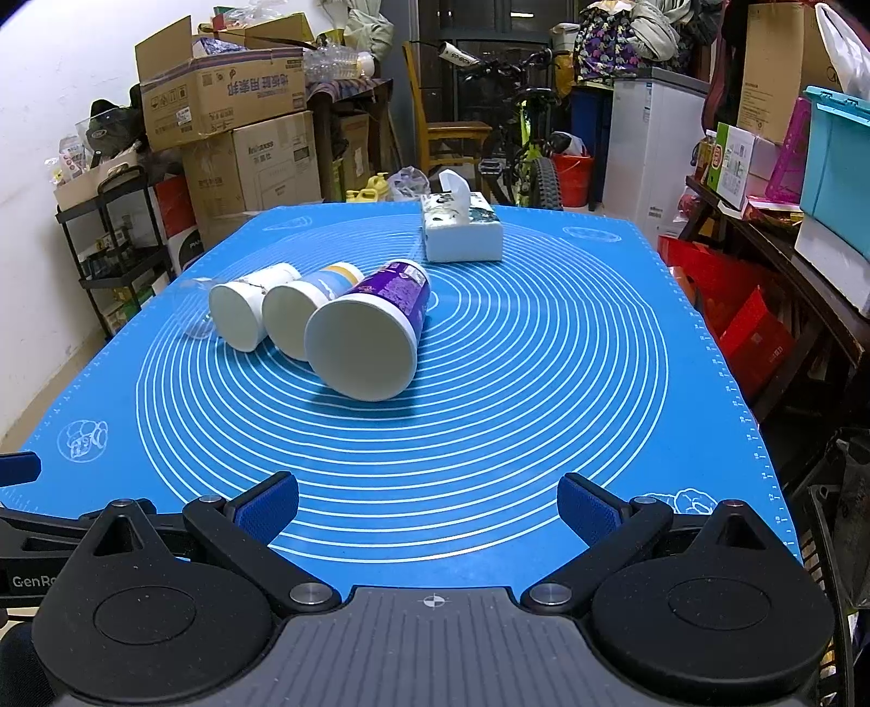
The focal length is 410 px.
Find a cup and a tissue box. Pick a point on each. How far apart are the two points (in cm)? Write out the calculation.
Cup: at (364, 337), depth: about 26.8 cm
Tissue box: at (451, 239), depth: about 45.0 cm
Gap across the image: about 15.1 cm
Depth gap = 45.0 - 26.8 = 18.2 cm
Distance = sqrt(gap across the image^2 + depth gap^2) = sqrt(15.1^2 + 18.2^2) = 23.6 cm
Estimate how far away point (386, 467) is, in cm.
25.5
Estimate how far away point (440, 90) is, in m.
2.461
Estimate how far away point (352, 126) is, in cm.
146.4
